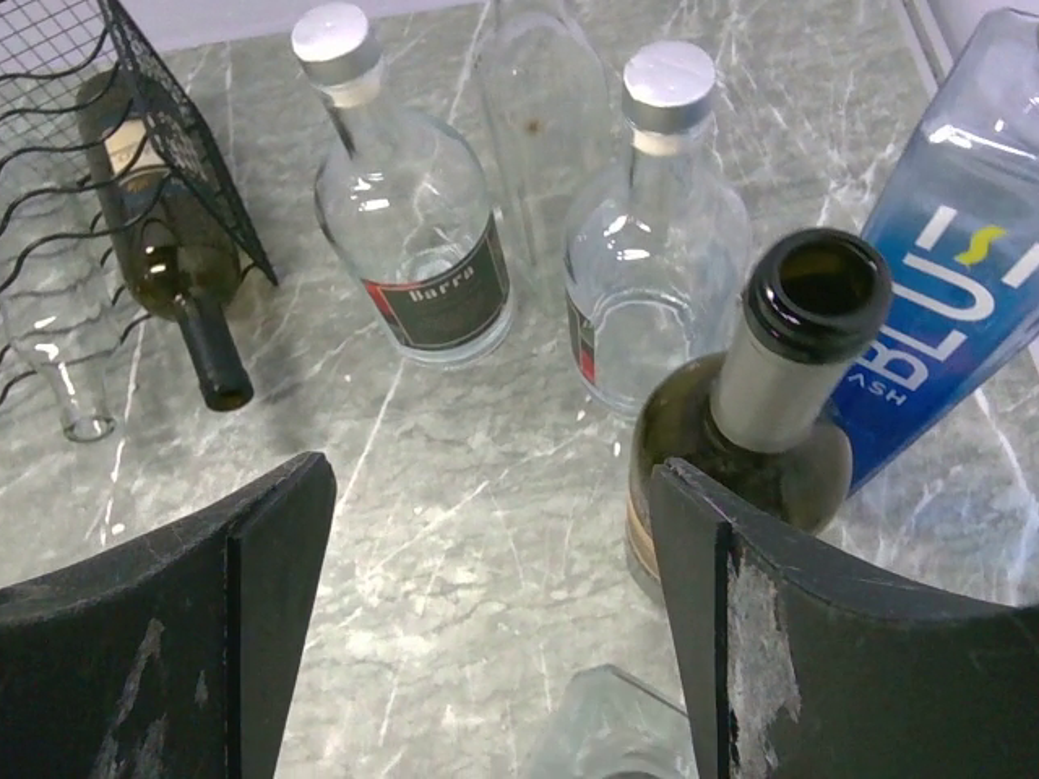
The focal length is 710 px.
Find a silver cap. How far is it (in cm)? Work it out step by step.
Position in the image: (669, 72)
Edge pixels: (625, 85), (712, 89)
Span in the image = √((712 - 625)² + (89 - 85)²) = 87 px
Actual span ≈ 3.1 cm
Depth = focal length · actual span / span in the image = 710 · 3.1 / 87 = 25.3 cm
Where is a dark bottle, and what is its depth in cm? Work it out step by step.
Position in the image: (172, 244)
Edge pixels: (122, 271), (208, 214)
Span in the image = √((208 - 122)² + (271 - 214)²) = 103 px
Actual span ≈ 6.7 cm
Depth = focal length · actual span / span in the image = 710 · 6.7 / 103 = 46.2 cm
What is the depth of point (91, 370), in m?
0.47
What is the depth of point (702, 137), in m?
0.27
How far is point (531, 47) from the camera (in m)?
0.30
